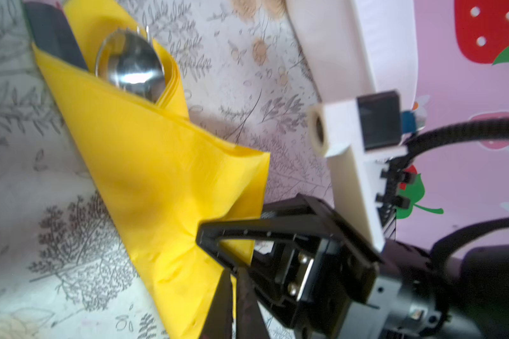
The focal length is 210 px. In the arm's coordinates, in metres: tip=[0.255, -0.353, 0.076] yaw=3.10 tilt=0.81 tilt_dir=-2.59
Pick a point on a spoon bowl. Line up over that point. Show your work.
Spoon bowl: at (132, 63)
Spot straight below the gripper: (178, 242)
Offset right in the image: about -0.027 m
Offset up in the image: about 0.093 m
Image right, in the arm's axes = (cos(yaw), sin(yaw)) = (cos(3.10), sin(3.10)) = (-0.999, 0.042)
Image up, in the arm's axes = (-sin(yaw), cos(yaw)) = (-0.042, -0.999)
Move = offset right * image right + offset up * image up = -0.027 * (-0.999, 0.042) + 0.093 * (-0.042, -0.999) = (0.023, -0.094) m
Goal = tip + move = (0.255, -0.353) + (0.023, -0.094) = (0.278, -0.447) m
Distance to move = sqrt(0.023^2 + (-0.094)^2) = 0.097 m
Lined up before moving (within 0.02 m)? 0.097 >= 0.02, so no
